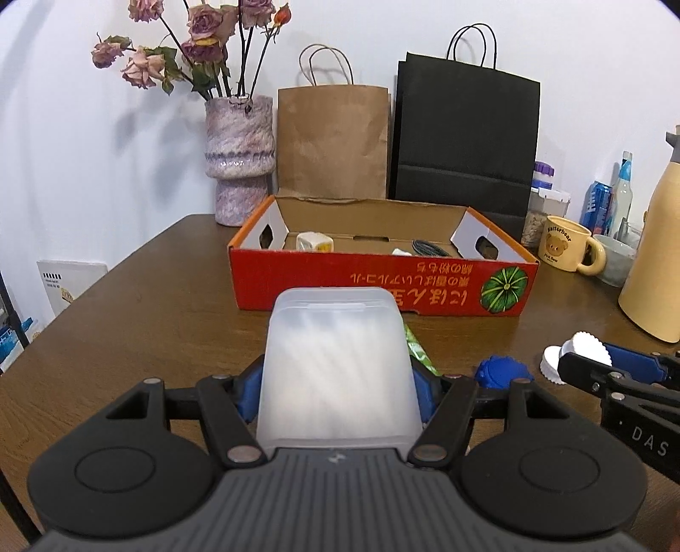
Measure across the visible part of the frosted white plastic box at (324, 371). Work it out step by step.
Physical span ≈ 5.7 cm
Edges: (263, 371), (413, 373)
Span in the image = √((413 − 263)² + (373 − 371)²) = 150 px
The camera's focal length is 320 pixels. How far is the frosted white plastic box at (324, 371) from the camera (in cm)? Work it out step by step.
Depth = focal length × physical span ÷ span in the image = 320 × 5.7 ÷ 150 = 12.2 cm
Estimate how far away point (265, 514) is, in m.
0.041
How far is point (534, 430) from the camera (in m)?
0.060
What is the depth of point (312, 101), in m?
0.508
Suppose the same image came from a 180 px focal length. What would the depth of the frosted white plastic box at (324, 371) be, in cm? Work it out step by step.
Depth = focal length × physical span ÷ span in the image = 180 × 5.7 ÷ 150 = 6.8 cm
